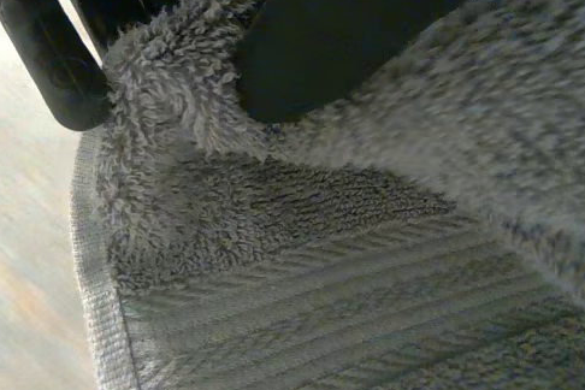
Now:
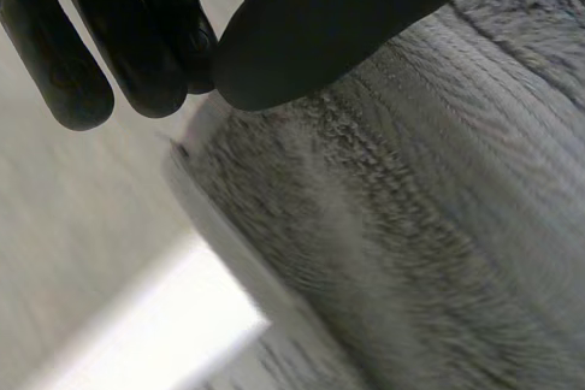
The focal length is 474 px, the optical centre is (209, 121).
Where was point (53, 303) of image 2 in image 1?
out of view
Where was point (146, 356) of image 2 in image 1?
out of view
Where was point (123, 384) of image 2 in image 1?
out of view
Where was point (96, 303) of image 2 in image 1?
out of view
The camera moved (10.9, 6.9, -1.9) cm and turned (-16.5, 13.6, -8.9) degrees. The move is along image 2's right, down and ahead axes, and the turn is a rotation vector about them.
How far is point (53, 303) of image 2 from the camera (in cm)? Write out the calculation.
In image 1: out of view, so can't triangulate
Depth ≈ 55.6 cm
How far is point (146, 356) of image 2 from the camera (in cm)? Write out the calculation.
In image 1: out of view, so can't triangulate
Depth ≈ 48.2 cm
